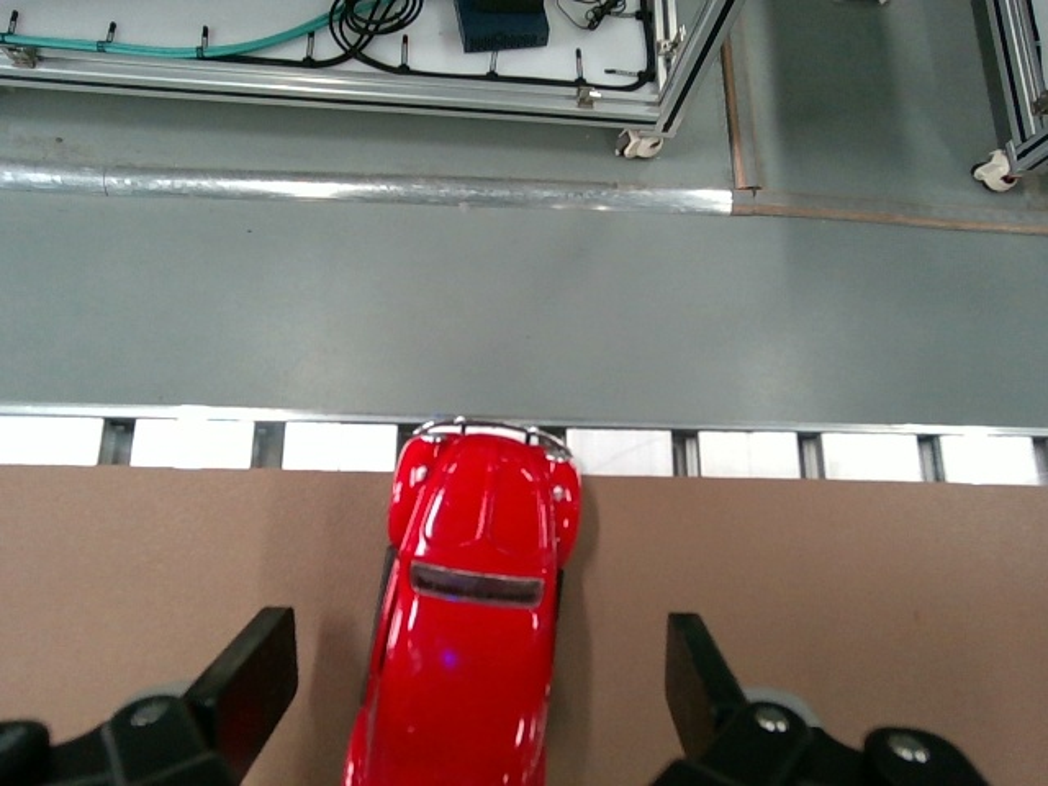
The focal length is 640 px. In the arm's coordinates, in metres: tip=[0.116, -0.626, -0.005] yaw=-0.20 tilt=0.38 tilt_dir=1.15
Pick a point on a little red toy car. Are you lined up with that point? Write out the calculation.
Little red toy car: at (485, 492)
Where the gripper would land: (486, 627)
Gap right in the picture ~ 0.000 m
Gap up in the picture ~ 0.033 m
Picture right, in the arm's axes = (cos(yaw), sin(yaw)) = (cos(-0.20), sin(-0.20)) = (0.980, -0.199)
Picture up, in the arm's axes = (-sin(yaw), cos(yaw)) = (0.199, 0.980)
Move = gap right * picture right + gap up * picture up = 0.000 * (0.980, -0.199) + 0.033 * (0.199, 0.980) = (0.007, 0.032) m
Goal = tip + move = (0.116, -0.626) + (0.007, 0.032) = (0.123, -0.594) m
Distance to move = sqrt(0.007**2 + 0.032**2) = 0.033 m
Lined up (within 0.02 m)? 0.033 >= 0.02, so no
